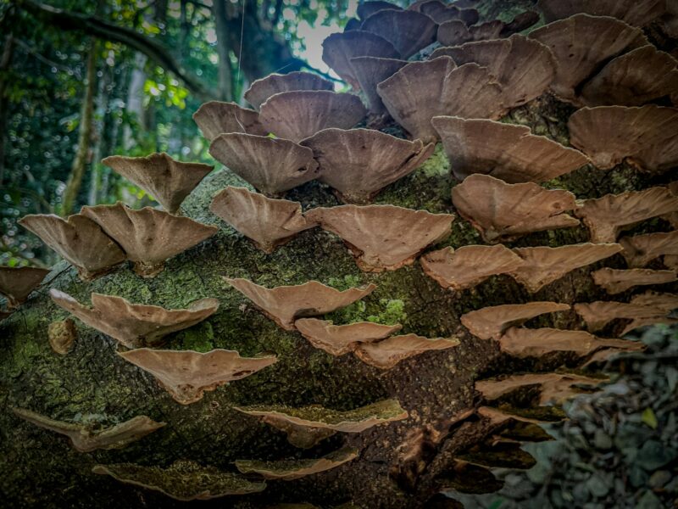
lens-to-brown mushroom cap near (x=134, y=317) distance: 10.6 inches
viewer distance to the fan-shaped mushroom cap near (x=181, y=480): 10.9 inches
the point at (x=542, y=42) depth (from camera): 13.9 inches
